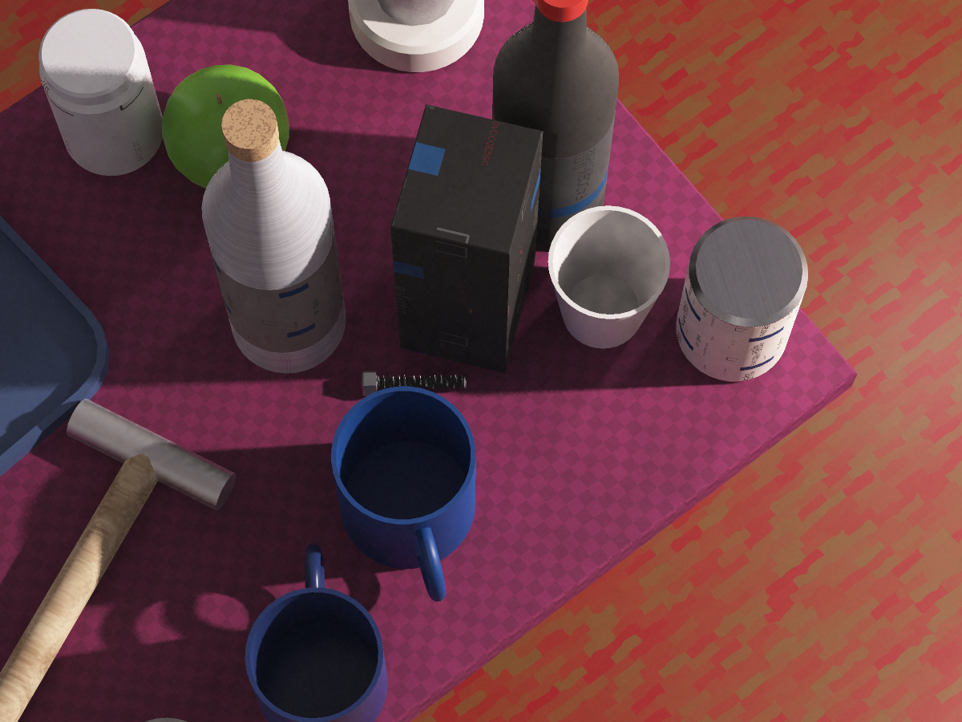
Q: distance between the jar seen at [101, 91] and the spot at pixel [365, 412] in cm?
26 centimeters.
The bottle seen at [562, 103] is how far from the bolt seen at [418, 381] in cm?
24 centimeters.
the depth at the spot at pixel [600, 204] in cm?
161 centimeters.
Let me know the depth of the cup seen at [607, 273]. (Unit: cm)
162 centimeters.
